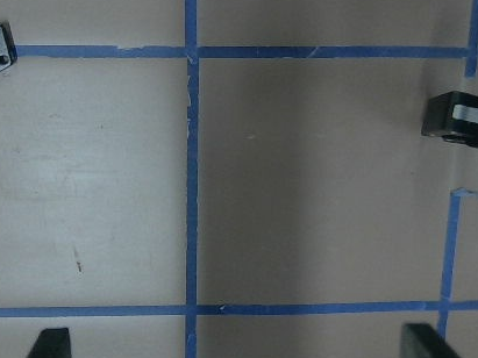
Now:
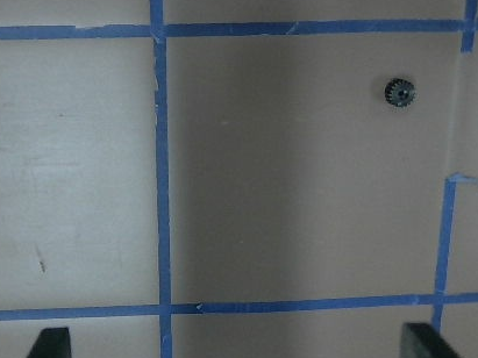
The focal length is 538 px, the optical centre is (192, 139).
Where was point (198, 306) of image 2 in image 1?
[221, 307]
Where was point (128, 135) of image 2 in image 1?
[162, 146]
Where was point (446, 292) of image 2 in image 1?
[451, 299]
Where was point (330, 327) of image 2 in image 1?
[343, 329]
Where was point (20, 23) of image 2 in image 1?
[69, 44]
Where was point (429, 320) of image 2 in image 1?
[434, 324]
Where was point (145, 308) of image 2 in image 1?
[173, 308]
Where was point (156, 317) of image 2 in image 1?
[182, 317]
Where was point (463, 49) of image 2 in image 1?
[467, 74]
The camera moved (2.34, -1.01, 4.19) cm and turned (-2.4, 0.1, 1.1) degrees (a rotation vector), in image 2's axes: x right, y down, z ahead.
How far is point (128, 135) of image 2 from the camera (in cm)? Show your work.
In image 1: (162, 146)
Lens distortion: small
Corrected for the turn = (162, 146) rotated by (2.4, -0.1, -1.1) degrees = (161, 124)
Parallax in x = 161 − 128 = 33 px
Pixels from centre = 161 − 192 = -31 px
Depth = (focal length × move right − pixels from centre × move ahead) / parallax = (538 × 2.34 − (-31) × 4.19) / 33 = (1258.92 − (-129.89)) / 33 = 1388.81 / 33 = 42.1 cm
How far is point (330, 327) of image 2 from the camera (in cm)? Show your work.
In image 1: (343, 329)
Lens distortion: small
Corrected for the turn = (343, 329) rotated by (2.4, -0.1, -1.1) degrees = (343, 301)
Parallax in y = 301 − 327 = -26 px
Pixels from centre = 301 − 139 = 162 px
Depth = (focal length × move down − pixels from centre × move ahead) / parallax = (538 × (-1.01) − 162 × 4.19) / (-26) = (-543.38 − 678.78) / (-26) = -1222.16 / (-26) = 47.0 cm
